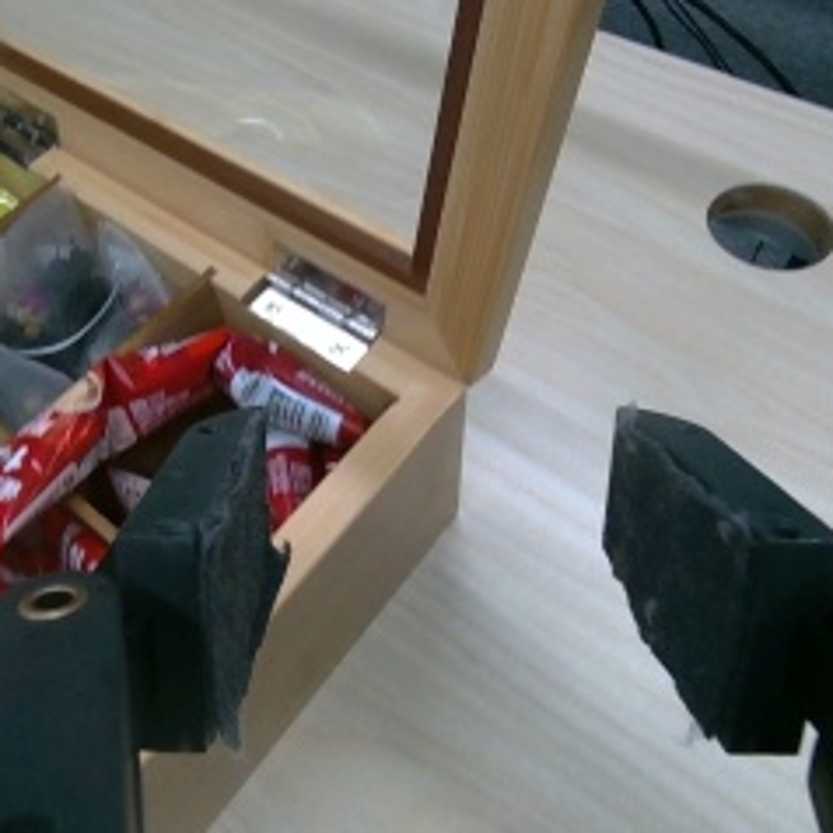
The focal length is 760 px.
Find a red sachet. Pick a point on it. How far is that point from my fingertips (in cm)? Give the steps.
Where the fingertips would meet: at (433, 457), depth: about 11.2 cm
Red sachet: at (145, 386), depth: about 19.4 cm
Ahead = object depth - fingertip depth = 19.4 - 11.2 = 8.2 cm
Right of the fingertips: about -6.7 cm
Down from the fingertips: about -1.3 cm
Straight-line distance = sqrt(ahead^2 + right^2 + down^2) = sqrt(8.2^2 + (-6.7)^2 + (-1.3)^2) = 10.7 cm
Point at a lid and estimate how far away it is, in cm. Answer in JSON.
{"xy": [327, 124], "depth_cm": 36.1}
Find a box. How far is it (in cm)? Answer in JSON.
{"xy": [397, 246], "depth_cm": 19.1}
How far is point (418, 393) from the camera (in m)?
0.187
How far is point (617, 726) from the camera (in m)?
0.213
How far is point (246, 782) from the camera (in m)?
0.211
